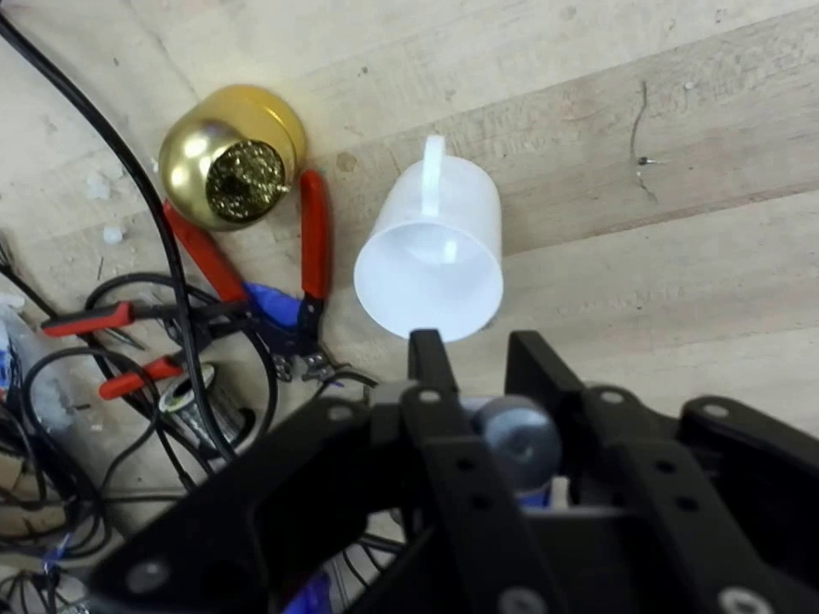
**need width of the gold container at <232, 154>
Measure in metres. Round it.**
Around 0.08 metres

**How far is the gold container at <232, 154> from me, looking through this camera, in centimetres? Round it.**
Around 31 centimetres

